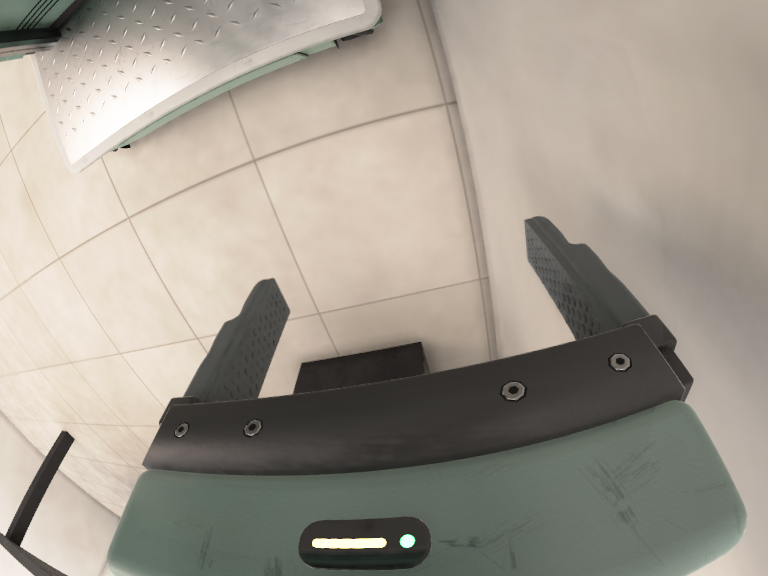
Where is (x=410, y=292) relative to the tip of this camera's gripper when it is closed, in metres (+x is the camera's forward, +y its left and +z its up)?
(0.580, -0.048, -0.018)

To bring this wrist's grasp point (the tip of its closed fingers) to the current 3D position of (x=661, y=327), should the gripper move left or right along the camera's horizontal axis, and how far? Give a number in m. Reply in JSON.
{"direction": "right", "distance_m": 0.061}

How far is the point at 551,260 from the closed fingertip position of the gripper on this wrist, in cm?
6.4

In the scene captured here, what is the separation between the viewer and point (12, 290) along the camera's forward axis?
0.778m

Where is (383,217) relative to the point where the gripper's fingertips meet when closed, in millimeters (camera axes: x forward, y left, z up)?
(494, 8, 121)

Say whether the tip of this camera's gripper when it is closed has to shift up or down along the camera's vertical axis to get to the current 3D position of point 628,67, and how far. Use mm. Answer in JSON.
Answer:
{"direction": "up", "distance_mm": 77}

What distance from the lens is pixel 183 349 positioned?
85.1 cm

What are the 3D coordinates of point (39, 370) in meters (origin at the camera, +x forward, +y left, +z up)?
(1.005, 1.497, -0.359)

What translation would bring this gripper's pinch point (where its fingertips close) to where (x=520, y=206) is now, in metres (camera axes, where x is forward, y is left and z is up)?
(0.182, -0.130, 0.073)

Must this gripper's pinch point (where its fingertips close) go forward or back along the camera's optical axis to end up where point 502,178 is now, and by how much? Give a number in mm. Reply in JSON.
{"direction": "forward", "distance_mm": 227}

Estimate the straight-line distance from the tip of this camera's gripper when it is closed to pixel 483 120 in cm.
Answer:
32.3

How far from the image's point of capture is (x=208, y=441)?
64 millimetres

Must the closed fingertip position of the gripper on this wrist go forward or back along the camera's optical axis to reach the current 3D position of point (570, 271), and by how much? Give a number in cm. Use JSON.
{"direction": "back", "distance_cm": 5.2}

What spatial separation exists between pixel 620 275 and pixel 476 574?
17.3 cm

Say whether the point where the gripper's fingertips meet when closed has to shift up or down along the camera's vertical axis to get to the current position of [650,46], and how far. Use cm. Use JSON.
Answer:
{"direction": "up", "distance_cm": 7.5}

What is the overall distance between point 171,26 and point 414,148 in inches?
17.06

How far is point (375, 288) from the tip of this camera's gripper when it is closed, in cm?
57.8

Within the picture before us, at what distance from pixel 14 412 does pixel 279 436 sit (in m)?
2.828

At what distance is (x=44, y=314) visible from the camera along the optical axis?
824 mm

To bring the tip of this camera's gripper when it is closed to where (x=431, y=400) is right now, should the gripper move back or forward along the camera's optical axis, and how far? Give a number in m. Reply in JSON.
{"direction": "back", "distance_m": 0.092}
